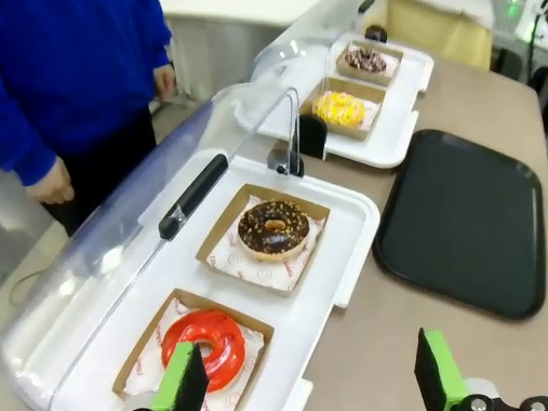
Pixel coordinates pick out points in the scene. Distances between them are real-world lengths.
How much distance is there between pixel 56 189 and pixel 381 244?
608 millimetres

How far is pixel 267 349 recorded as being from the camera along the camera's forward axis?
1.319 ft

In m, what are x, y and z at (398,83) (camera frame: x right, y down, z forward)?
(0.272, -0.271, 0.809)

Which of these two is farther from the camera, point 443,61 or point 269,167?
point 443,61

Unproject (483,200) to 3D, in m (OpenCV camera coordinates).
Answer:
(0.345, -0.012, 0.584)

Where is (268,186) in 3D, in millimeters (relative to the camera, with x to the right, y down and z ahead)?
(-8, -28, 580)

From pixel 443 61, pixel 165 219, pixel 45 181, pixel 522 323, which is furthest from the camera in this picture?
pixel 443 61

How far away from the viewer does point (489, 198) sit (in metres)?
0.589

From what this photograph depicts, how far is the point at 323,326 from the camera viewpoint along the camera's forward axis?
0.426 meters

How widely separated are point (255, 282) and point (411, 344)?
0.204 meters

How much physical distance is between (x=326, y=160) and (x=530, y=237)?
361 mm

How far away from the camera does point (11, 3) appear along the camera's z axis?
0.457 m

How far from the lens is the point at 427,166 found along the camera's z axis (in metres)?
0.637

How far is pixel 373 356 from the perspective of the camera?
41.7 cm

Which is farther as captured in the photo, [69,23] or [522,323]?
[69,23]

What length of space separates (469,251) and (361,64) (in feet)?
1.555

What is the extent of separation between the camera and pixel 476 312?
1.472 feet

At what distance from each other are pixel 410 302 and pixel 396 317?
0.030 metres

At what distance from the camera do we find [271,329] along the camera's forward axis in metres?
0.406

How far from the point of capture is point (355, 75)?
31.44 inches

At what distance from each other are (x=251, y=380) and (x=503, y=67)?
73.54 inches

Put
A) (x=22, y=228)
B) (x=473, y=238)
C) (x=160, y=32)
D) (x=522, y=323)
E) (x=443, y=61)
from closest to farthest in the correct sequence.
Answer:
(x=522, y=323) → (x=473, y=238) → (x=160, y=32) → (x=443, y=61) → (x=22, y=228)

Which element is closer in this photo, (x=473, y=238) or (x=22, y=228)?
(x=473, y=238)
